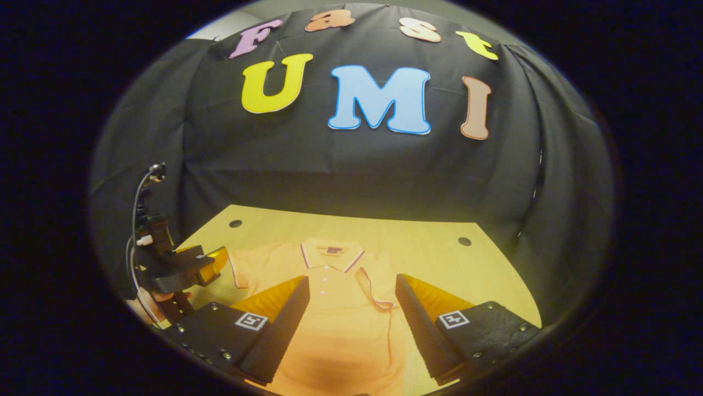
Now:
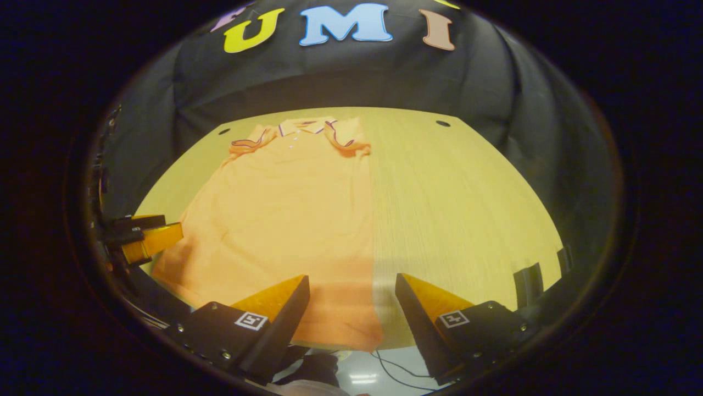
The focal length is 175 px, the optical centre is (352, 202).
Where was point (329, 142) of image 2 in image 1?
[363, 293]
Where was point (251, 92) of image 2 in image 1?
[268, 179]
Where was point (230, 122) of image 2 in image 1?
[243, 208]
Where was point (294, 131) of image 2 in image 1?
[320, 265]
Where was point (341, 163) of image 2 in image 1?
[377, 323]
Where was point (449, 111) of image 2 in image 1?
[469, 216]
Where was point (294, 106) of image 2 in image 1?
[314, 208]
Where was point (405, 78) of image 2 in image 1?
[434, 186]
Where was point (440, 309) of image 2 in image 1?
on the gripper
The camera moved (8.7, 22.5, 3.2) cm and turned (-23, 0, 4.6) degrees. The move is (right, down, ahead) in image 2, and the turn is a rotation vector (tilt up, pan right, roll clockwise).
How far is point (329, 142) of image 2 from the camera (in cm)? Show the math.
In image 1: (363, 293)
Lens distortion: too large to triangulate
Depth ~ 37.8 cm
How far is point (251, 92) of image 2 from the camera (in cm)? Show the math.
In image 1: (268, 179)
Lens distortion: too large to triangulate
Depth ~ 52.3 cm
